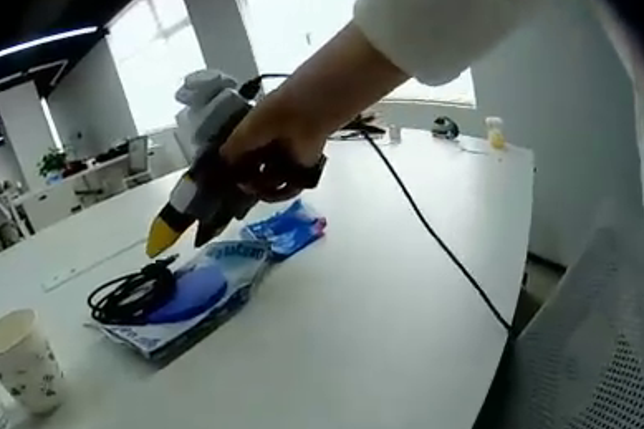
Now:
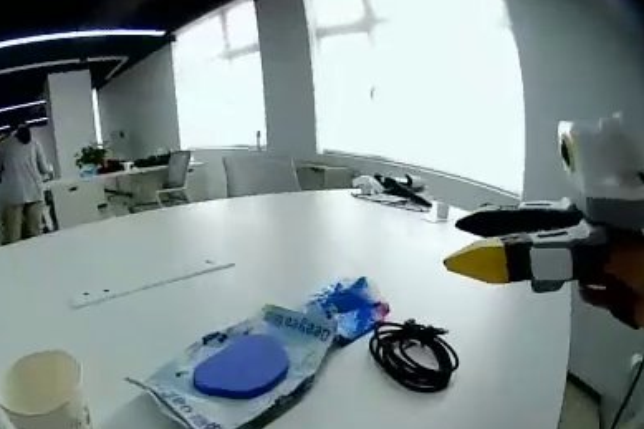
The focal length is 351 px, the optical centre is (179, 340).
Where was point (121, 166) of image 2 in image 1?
[84, 165]
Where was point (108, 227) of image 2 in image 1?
[75, 219]
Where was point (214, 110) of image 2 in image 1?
[161, 90]
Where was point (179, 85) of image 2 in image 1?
[123, 74]
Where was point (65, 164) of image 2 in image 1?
[30, 176]
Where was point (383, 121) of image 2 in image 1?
hidden
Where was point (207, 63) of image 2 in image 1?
[145, 47]
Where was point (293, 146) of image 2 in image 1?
hidden
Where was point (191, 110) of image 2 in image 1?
[140, 95]
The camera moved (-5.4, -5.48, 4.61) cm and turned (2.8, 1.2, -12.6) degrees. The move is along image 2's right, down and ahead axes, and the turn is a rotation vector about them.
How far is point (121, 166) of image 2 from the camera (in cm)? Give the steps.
Same point in image 1: (84, 165)
Lens distortion: too large to triangulate
Estimated depth ≈ 331.6 cm
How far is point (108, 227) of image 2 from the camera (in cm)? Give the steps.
Same point in image 1: (75, 219)
Lens distortion: too large to triangulate
Estimated depth ≈ 95.5 cm
